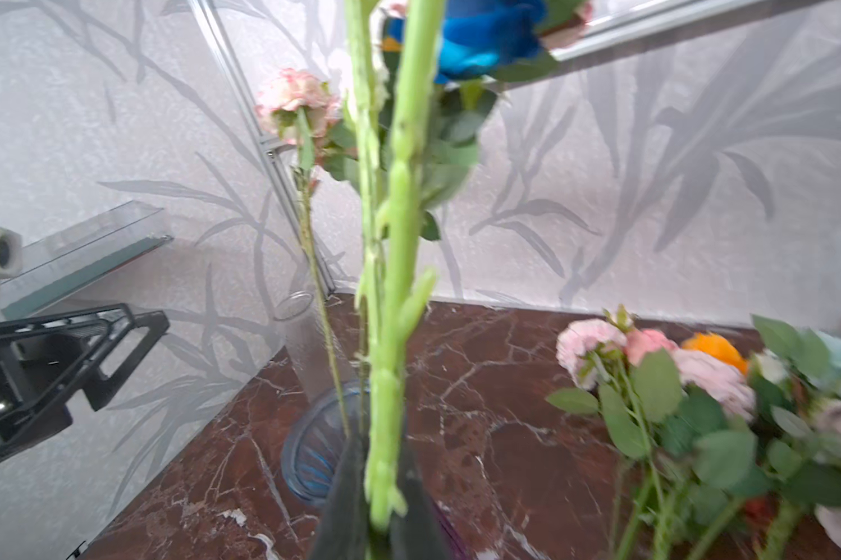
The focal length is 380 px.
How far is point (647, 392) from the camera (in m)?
0.387
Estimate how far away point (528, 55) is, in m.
0.183
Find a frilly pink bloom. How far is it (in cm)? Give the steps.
Position in the image: (586, 333)
Edges: (568, 371), (606, 321)
Size in the image = √((606 - 568)² + (371 - 321)²) = 63 px
Real size ≈ 6.9 cm
Distance from the camera = focal length × real size / size in the image = 380 × 6.9 / 63 = 41.6 cm
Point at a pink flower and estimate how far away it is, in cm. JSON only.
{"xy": [703, 370], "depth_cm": 36.2}
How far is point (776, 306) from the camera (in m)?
0.485
